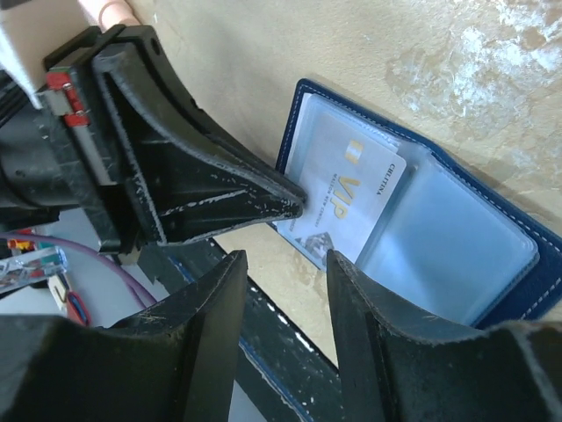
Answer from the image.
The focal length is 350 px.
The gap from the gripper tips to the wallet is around 6 cm.
